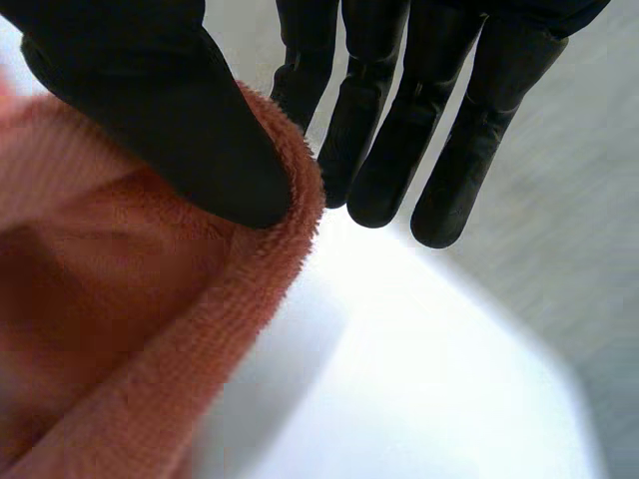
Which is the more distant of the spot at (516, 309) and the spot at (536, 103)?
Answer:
spot at (516, 309)
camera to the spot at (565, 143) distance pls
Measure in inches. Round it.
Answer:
20
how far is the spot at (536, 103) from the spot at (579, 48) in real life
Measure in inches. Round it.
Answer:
3
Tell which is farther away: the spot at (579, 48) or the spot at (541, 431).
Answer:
spot at (579, 48)
